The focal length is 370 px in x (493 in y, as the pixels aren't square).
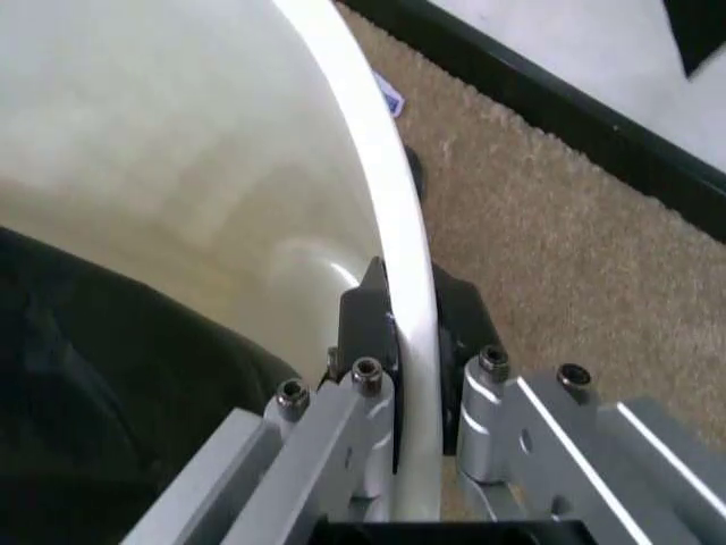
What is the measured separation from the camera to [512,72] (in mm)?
321

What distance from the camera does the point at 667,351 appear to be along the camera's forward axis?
1.016ft

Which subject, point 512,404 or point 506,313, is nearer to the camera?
point 512,404

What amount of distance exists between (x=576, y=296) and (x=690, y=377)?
9.8 cm

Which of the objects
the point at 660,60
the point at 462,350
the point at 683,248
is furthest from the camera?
the point at 683,248

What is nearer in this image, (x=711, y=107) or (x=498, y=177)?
(x=711, y=107)

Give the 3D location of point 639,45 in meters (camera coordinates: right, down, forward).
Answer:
(0.187, -0.115, 0.242)

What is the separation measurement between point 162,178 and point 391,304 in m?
0.159

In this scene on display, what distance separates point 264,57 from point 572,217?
0.304 metres

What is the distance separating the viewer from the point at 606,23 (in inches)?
9.67

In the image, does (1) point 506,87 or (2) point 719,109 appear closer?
(2) point 719,109

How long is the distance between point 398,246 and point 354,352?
25 millimetres

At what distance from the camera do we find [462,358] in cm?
9.3

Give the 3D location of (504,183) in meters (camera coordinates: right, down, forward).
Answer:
(0.140, -0.066, 0.353)

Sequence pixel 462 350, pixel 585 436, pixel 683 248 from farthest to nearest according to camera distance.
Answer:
pixel 683 248
pixel 462 350
pixel 585 436

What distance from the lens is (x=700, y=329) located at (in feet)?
1.006

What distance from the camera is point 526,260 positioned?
341mm

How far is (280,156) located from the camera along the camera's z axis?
186mm

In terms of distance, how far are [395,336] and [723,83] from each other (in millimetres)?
274

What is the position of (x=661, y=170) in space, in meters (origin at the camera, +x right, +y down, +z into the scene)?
(0.250, -0.065, 0.300)

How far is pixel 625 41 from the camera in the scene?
24.6 centimetres

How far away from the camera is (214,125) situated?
0.182m

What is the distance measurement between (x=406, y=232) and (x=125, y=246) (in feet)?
0.614
